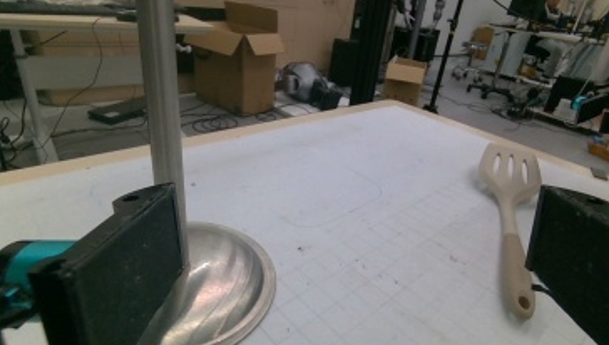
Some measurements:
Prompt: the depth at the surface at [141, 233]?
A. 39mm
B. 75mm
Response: B. 75mm

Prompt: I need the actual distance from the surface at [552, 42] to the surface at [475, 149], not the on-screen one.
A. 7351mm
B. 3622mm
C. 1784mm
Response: B. 3622mm

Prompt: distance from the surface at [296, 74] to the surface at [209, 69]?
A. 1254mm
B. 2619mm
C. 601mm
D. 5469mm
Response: C. 601mm

